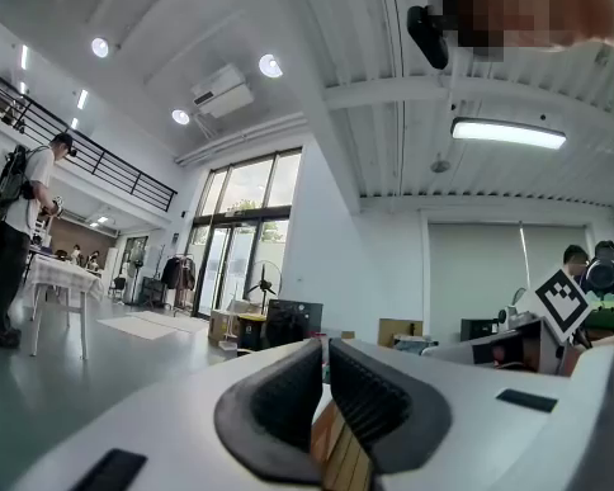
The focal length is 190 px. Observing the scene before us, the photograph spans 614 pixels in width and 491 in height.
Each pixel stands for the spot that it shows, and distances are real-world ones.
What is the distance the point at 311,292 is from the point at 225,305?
2.091 metres

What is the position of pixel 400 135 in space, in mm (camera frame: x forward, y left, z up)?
(1633, -916, 1115)

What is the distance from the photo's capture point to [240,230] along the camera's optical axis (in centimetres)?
428.6

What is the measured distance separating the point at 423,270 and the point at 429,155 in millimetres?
1537

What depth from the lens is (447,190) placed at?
7.728ft

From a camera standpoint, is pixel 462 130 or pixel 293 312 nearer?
pixel 462 130

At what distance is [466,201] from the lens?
7.587 ft

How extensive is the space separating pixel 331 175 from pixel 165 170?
520.2 cm

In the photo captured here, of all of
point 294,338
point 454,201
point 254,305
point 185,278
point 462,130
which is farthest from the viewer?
point 185,278

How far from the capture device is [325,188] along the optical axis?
3.403 meters

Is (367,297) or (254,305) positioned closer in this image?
(367,297)

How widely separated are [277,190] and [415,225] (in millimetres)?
2953

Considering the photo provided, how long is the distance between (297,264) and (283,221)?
1.146 meters

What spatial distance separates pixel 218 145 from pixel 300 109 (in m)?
2.400

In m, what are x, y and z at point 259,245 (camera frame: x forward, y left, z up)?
(3.953, 0.994, 0.001)

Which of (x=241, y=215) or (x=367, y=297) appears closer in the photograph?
(x=367, y=297)

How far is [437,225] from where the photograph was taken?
8.630 feet

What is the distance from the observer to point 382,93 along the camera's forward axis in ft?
3.864

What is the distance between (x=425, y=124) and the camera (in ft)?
4.782

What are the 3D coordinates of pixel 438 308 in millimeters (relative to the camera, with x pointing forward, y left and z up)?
(2283, -1852, -905)

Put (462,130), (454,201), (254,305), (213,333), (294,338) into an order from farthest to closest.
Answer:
(254,305) → (213,333) → (454,201) → (294,338) → (462,130)

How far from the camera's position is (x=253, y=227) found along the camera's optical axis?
4.158 m

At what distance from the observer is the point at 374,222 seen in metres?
2.870
